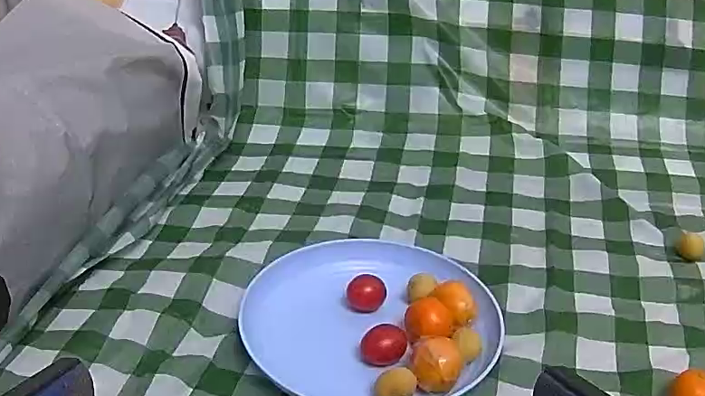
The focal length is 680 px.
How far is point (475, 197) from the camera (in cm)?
66.8
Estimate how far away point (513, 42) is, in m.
0.734
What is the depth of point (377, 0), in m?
0.751
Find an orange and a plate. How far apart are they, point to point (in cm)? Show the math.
Orange: at (693, 388), depth ~ 41.3 cm
Plate: at (301, 331), depth ~ 51.1 cm
Difference across the image ~ 28.0 cm
Depth difference = 51.1 - 41.3 = 9.8 cm
Distance = sqrt(difference across the image**2 + depth difference**2) = sqrt(28.0**2 + 9.8**2) = 29.7 cm
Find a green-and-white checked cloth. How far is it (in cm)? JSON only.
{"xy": [528, 29], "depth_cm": 72.4}
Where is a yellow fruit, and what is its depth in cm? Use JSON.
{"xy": [397, 384], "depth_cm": 44.3}
